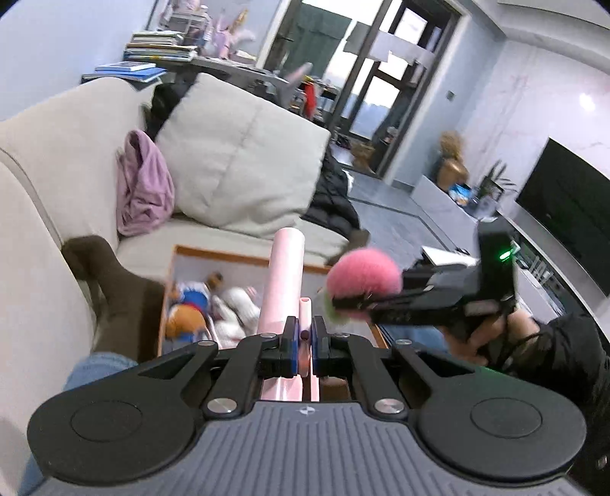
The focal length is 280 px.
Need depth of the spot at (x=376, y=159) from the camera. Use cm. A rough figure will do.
336

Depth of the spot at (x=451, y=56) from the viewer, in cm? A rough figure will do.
220

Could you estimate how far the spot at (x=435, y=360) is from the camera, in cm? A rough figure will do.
8

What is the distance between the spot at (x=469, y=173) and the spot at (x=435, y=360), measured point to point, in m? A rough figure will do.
3.14

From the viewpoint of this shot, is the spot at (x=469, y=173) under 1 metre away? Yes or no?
no

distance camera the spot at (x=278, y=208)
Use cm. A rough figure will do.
67

